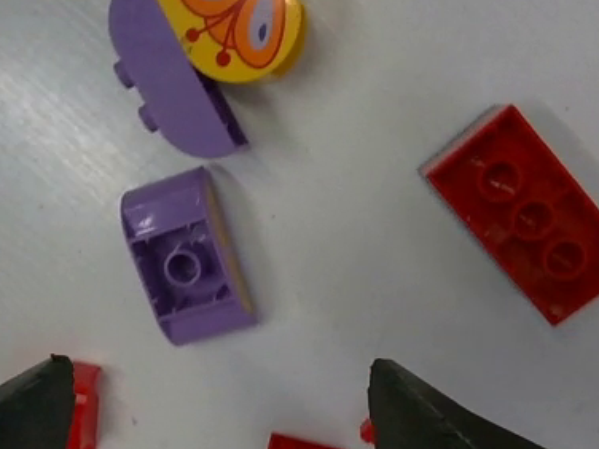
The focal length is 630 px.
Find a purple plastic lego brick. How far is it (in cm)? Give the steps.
Position in the image: (187, 107)
Endpoints: (112, 2), (215, 157)
Size in the image = sqrt((215 - 112)^2 + (157 - 2)^2) = 186 px
Real size: about 5.7 cm
Depth = focal length * real size / size in the image = 630 * 5.7 / 186 = 19.3 cm
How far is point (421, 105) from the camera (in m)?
0.21
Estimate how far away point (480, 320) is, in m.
0.23
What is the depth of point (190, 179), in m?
0.22
